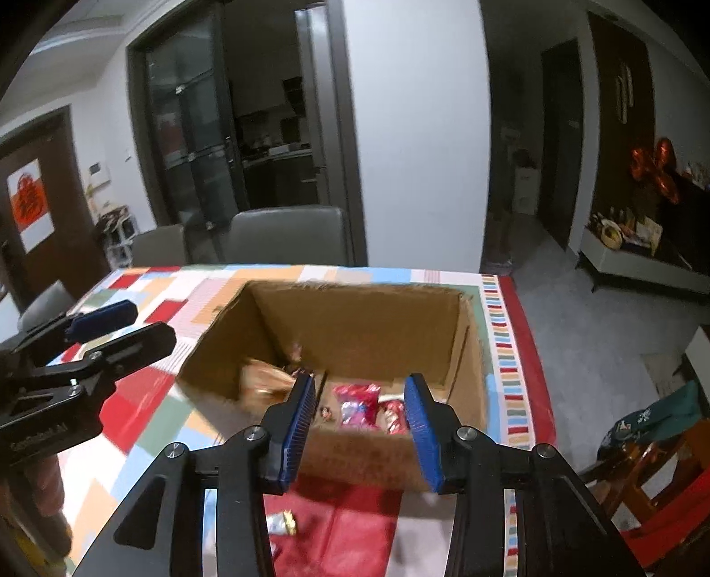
Is the point at column 564, row 293 nearer the camera than the point at column 299, row 196, or is it the reverse?
the point at column 564, row 293
how far away is the point at column 160, row 420 from the camera in this shot
Use meters.
~0.30 metres
what depth is the point at column 124, row 282 at
Use meters.
~0.75 metres
Camera distance of the point at column 525, row 188 in meters?
~2.69 metres
depth from camera for the point at column 516, row 122
Use meters.
~2.58 metres
Say how far the point at column 299, row 196 is from the point at column 160, row 420. Use meters.
~3.42 metres
camera to the point at column 572, row 307 distance pls
Use meters.
~1.44 metres
